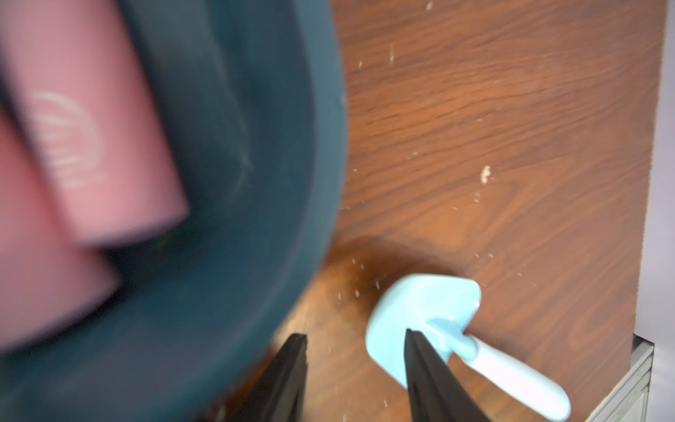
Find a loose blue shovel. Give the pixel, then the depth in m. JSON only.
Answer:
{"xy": [420, 313], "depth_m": 0.123}

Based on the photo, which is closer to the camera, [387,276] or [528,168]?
[387,276]

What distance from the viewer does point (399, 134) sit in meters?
0.129

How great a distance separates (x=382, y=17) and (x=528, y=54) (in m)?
0.113

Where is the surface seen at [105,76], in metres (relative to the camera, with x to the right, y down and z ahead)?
(-0.064, -0.033, 0.062)

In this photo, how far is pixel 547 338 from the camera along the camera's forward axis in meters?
0.228

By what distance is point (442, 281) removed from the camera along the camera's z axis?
125 millimetres

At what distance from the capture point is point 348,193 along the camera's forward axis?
0.403 ft

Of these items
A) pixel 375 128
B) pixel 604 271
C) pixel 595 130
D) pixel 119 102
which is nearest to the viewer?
pixel 119 102

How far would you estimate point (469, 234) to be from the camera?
0.163 meters

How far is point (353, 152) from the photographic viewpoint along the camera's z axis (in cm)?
12.0

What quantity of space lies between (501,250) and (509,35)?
0.136 m

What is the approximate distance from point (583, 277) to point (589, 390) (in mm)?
154

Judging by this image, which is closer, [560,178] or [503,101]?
[503,101]

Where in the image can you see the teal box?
[255, 146]

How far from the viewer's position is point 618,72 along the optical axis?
8.13 inches

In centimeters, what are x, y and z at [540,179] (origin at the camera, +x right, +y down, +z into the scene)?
(15.0, -2.4, 18.6)

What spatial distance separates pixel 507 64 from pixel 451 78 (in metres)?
0.049

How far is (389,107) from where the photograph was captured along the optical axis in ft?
0.406
